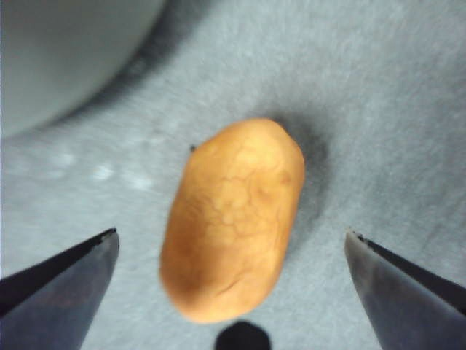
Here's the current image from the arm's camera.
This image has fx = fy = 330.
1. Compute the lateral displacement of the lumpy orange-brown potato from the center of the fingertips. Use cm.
Left: 0.1 cm
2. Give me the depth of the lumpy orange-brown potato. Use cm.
Roughly 12.6 cm
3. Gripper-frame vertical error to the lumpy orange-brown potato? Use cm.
Up: 1.6 cm
